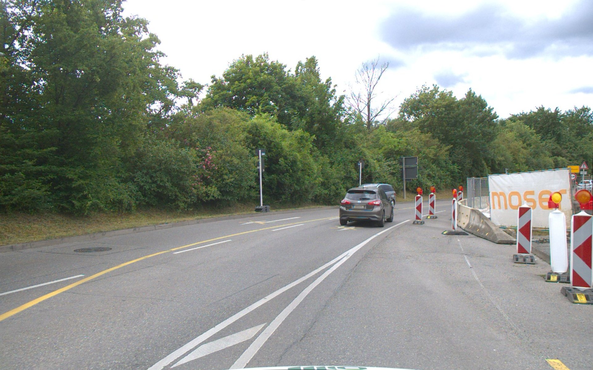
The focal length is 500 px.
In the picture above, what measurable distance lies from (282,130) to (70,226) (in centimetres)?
1910

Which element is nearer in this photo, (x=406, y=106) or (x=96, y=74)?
(x=96, y=74)

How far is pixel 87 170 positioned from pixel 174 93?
24.9 feet

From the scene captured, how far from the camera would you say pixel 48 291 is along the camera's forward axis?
7.25 m

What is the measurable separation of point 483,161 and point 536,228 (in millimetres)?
49386

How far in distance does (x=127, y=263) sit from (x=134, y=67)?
7.34 m

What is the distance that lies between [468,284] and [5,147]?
788 centimetres

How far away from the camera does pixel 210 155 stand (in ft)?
74.8

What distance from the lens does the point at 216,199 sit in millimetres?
23151

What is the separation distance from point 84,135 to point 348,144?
24.8m

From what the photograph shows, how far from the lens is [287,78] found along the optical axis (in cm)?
4020

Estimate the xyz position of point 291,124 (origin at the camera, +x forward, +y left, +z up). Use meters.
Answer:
(41.39, 0.82, 4.54)

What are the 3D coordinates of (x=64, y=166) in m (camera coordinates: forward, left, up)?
(16.88, 8.04, 0.52)

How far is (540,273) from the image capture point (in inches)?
369

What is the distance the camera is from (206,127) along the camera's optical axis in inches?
993

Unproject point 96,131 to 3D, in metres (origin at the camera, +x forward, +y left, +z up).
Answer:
(16.38, 6.73, 1.59)

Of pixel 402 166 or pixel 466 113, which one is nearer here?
pixel 402 166

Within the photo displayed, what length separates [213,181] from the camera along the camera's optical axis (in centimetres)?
2297

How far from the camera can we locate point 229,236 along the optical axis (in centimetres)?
1537

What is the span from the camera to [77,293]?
7.10 m

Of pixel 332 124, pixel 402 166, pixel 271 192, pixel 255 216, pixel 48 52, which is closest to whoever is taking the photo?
pixel 48 52

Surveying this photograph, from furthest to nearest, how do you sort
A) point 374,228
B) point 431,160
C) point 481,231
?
point 431,160 > point 374,228 > point 481,231
